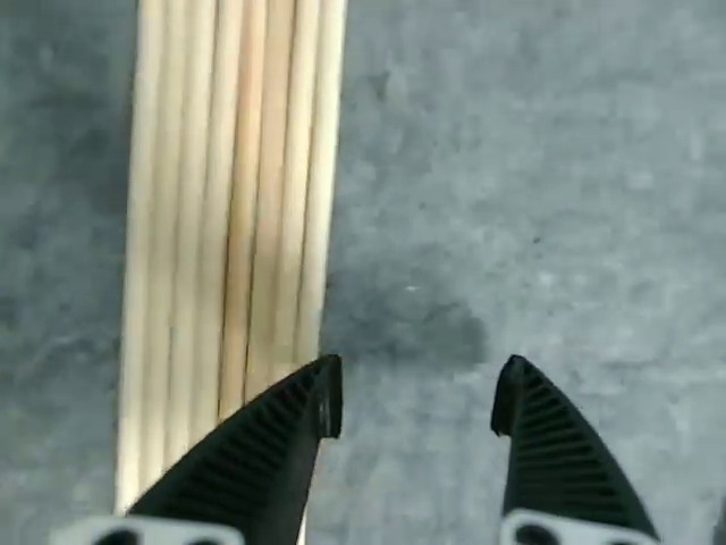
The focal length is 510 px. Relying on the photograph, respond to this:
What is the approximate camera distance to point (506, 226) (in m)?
0.13

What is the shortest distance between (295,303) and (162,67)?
63 mm

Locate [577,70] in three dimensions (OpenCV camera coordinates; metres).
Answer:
(0.050, -0.050, 0.128)

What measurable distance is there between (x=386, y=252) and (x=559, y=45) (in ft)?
0.22

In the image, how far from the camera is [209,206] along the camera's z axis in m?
0.12

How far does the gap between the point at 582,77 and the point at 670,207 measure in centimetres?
4.0

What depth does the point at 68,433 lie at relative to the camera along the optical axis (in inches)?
4.83

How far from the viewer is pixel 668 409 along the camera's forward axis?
0.445 feet

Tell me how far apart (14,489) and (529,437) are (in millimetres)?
121

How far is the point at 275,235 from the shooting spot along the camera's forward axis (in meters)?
0.12

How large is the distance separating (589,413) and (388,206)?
75mm

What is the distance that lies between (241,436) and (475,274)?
0.222ft

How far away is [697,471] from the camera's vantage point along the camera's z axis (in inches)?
5.40

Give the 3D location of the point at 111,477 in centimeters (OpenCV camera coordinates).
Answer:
(-6.4, 4.9, 12.4)

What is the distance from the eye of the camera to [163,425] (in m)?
0.12

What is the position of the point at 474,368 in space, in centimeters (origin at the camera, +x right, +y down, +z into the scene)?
(2.5, 2.4, 13.0)

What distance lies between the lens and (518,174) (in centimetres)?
12.8

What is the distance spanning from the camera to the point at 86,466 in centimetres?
12.4
